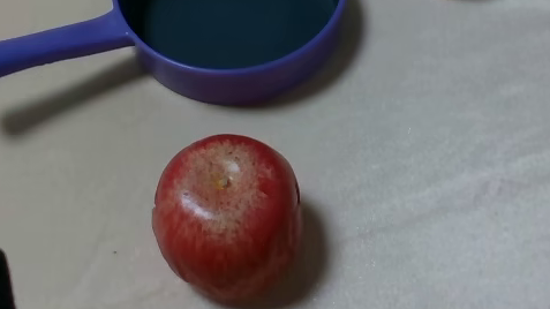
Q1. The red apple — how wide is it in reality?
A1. about 7.1 cm

